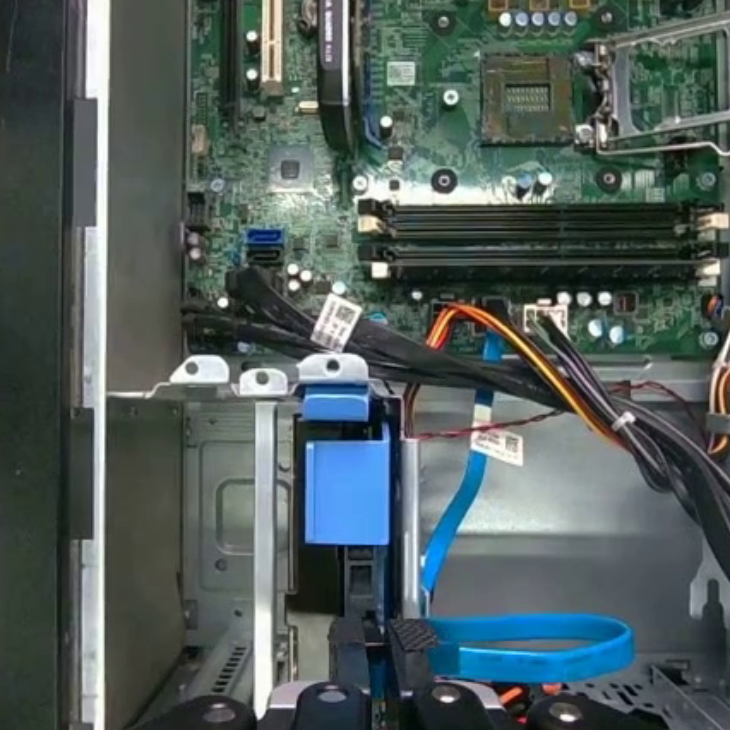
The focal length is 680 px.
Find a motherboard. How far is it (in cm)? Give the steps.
Pixel: (400, 127)
Edge pixels: (187, 163), (718, 163)
Span in pixels = 718 − 187 = 531 px
Real span ≈ 24.5 cm
Depth = focal length × real span / span in pixels = 680 × 24.5 / 531 = 31.4 cm
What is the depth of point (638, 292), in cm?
30.7
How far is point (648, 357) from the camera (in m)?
0.314
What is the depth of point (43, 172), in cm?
16.2
